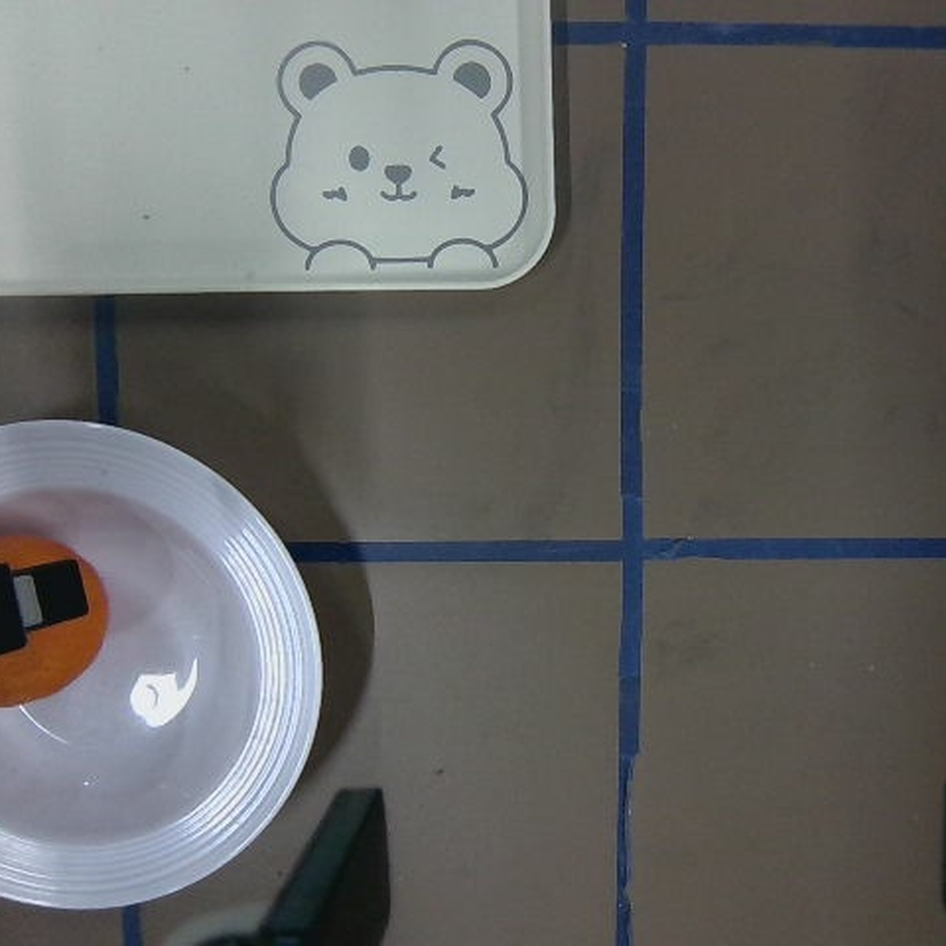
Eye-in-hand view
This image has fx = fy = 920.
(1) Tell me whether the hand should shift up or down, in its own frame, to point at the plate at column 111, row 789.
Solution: down
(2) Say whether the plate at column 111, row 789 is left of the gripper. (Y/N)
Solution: Y
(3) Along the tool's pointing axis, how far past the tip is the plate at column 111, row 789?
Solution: roughly 257 mm
